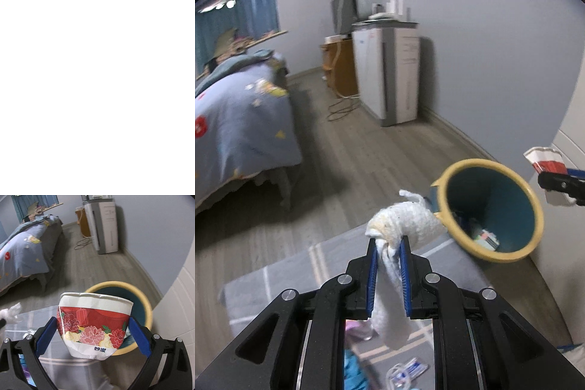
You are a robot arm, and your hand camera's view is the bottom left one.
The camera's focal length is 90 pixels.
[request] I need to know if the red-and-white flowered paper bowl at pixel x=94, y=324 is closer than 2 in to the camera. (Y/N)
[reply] N
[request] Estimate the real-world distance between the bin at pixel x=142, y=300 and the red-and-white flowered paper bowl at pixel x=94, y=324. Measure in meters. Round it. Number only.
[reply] 0.26
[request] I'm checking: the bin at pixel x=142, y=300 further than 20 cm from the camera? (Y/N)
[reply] Y
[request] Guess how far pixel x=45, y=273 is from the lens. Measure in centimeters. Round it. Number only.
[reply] 73
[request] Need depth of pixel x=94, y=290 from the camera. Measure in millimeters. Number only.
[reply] 349
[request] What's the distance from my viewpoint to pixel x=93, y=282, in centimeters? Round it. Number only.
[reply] 72
